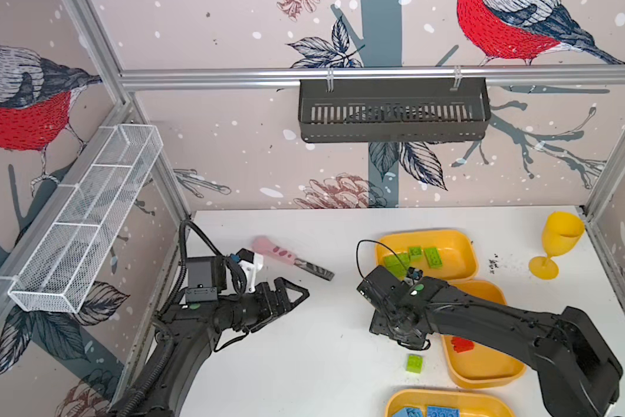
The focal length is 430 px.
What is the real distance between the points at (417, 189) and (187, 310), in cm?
79.2
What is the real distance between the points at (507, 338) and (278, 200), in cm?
88.1
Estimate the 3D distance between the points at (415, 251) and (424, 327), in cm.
48.3
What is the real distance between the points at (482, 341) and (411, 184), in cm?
70.9
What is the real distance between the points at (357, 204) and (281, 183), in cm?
22.9
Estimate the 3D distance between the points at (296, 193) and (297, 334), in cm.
44.3
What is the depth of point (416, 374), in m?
0.93
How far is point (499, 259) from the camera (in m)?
1.14
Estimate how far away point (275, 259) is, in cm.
112.6
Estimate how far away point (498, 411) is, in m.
0.82
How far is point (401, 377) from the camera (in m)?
0.93
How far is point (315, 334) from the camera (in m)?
1.00
